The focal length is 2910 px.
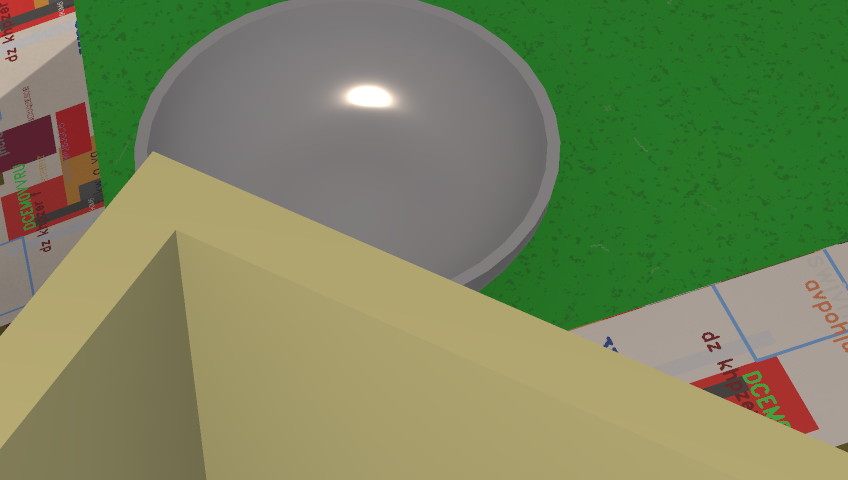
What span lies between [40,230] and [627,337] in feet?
0.452

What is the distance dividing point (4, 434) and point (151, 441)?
55mm

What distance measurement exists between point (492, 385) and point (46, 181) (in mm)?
174

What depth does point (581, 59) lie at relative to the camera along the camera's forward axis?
0.735 metres

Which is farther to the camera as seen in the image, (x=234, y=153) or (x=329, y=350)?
(x=234, y=153)

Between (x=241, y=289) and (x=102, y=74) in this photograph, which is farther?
(x=102, y=74)

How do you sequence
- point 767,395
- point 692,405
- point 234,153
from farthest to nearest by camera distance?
point 234,153, point 767,395, point 692,405

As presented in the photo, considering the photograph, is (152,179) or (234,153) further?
(234,153)

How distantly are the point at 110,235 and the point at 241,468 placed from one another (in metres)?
0.065

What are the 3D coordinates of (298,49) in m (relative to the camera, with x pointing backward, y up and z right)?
(-0.714, 0.047, -0.031)

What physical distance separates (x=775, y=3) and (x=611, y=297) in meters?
0.106

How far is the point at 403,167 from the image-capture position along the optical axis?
2.320ft

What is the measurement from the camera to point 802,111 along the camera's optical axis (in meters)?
0.723

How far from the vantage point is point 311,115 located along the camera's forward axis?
716 millimetres

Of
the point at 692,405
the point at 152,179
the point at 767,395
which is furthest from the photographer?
the point at 767,395

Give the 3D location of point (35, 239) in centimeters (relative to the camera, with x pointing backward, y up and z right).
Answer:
(-62.0, 0.0, -8.3)

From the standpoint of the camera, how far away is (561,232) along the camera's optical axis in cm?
69.9

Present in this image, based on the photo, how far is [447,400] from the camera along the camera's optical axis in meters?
0.474

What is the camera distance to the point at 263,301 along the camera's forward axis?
48.2 cm

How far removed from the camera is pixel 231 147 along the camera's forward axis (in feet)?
2.319

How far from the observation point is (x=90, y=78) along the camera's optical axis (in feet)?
2.404

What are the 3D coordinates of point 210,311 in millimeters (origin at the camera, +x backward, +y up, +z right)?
(-493, -12, -36)

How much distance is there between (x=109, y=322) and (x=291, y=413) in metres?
0.046
